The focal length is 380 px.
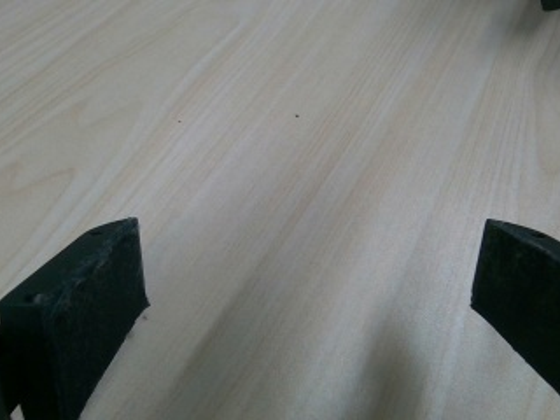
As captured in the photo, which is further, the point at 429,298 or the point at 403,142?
the point at 403,142

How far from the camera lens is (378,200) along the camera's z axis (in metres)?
0.147

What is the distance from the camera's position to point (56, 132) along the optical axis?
158mm

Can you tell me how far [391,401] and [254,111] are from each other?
4.83 inches

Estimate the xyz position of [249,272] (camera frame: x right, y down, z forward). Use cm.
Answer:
(-1.1, 2.1, 13.1)

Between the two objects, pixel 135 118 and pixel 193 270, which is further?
pixel 135 118

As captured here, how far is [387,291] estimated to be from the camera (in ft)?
0.424

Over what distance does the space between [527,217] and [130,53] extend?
18.9cm

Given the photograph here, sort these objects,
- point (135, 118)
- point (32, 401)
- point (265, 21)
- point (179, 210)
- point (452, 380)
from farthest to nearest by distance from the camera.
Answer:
point (265, 21), point (135, 118), point (179, 210), point (452, 380), point (32, 401)

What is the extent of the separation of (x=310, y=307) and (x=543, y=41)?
0.189 meters

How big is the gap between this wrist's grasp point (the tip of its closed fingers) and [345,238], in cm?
2.9

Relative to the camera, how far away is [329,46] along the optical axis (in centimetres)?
19.0

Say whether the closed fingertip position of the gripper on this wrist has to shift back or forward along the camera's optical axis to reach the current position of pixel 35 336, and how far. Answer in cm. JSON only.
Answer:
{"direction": "back", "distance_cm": 5.6}

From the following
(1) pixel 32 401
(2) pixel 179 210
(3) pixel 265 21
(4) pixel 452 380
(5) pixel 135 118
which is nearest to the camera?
(1) pixel 32 401

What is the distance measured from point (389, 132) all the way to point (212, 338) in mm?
110

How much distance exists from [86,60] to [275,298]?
0.146 metres

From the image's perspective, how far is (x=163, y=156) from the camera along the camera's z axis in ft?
0.504

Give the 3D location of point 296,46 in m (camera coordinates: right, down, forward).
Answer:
(0.008, -0.082, 0.189)

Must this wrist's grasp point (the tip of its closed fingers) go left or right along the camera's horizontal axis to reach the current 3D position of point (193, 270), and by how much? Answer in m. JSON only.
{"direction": "left", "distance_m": 0.038}

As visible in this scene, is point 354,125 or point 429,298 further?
point 354,125

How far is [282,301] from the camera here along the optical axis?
126mm

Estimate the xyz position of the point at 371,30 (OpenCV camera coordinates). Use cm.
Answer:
(4.8, -9.3, 19.8)

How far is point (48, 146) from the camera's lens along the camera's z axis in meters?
0.154

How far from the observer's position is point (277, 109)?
0.552 ft

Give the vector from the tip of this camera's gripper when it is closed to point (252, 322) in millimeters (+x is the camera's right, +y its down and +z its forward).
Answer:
(-17, 29, 9)

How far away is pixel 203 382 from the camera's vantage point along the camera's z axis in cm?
11.3
